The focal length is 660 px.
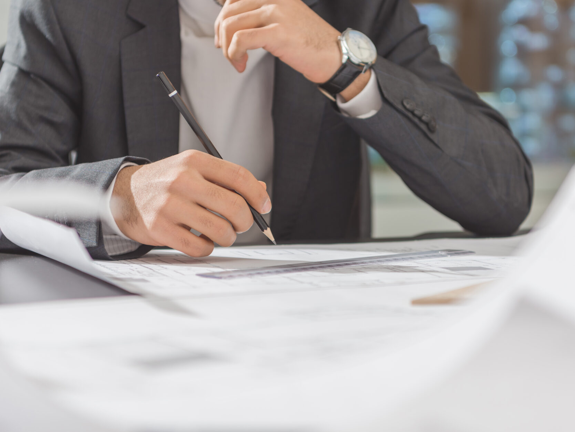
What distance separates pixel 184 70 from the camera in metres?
1.06

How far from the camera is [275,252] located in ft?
2.09

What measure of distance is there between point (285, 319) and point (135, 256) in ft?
1.07

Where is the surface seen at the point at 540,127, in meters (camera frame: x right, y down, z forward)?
(1.23, -0.43, 3.20)

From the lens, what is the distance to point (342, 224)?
109 cm

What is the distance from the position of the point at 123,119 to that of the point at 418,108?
42 centimetres

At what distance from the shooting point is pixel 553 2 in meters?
3.20

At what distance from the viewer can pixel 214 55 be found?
106cm

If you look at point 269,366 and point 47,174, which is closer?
point 269,366

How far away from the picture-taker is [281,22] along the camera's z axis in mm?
760

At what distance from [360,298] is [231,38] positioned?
18.3 inches

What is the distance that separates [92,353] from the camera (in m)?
0.25

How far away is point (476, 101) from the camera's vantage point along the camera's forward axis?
0.96 m

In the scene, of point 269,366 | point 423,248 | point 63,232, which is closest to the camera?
point 269,366

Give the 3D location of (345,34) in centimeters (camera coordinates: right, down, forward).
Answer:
(7, -22, 81)

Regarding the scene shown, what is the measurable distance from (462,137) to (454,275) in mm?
384

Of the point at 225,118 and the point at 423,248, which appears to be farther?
the point at 225,118

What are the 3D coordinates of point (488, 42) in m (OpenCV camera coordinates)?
(0.98, -0.84, 3.20)

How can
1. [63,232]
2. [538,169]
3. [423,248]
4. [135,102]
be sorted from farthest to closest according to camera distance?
[538,169], [135,102], [423,248], [63,232]

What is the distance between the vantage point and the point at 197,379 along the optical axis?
215 millimetres

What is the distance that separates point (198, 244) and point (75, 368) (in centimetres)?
35

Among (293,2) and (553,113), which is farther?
(553,113)

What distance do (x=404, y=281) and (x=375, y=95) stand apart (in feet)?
1.26
